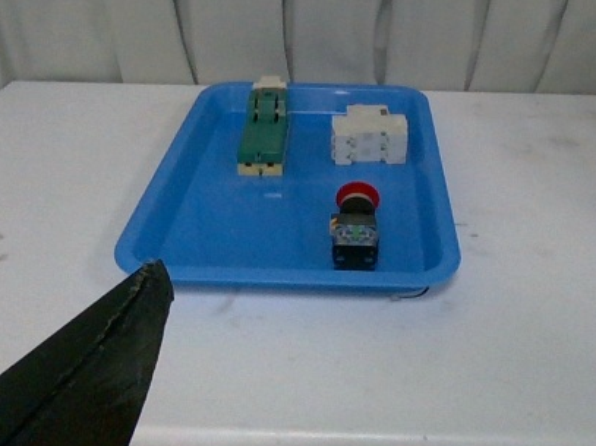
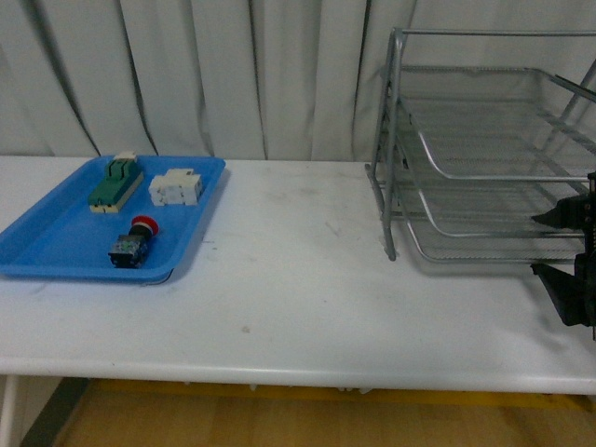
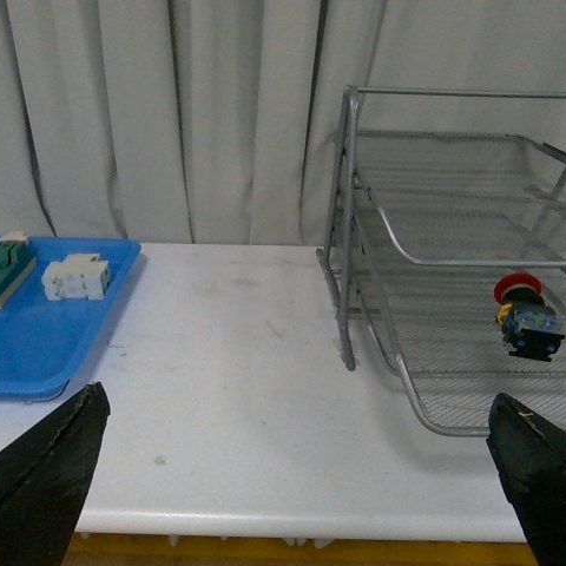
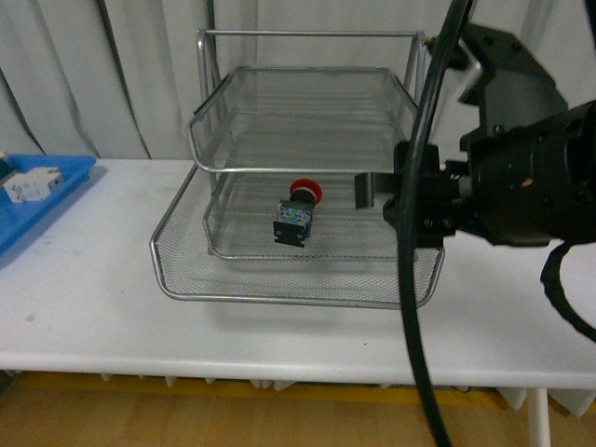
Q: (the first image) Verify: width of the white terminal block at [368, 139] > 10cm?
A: No
